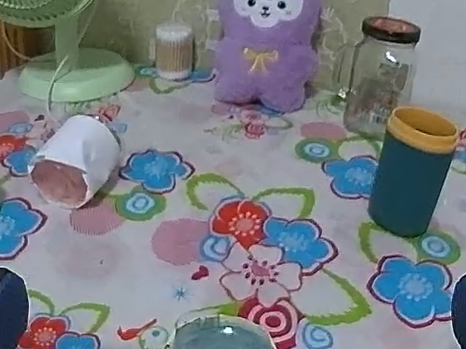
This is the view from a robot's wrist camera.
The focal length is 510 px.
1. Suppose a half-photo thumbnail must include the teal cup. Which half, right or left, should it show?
right
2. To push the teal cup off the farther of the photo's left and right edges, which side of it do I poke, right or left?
right
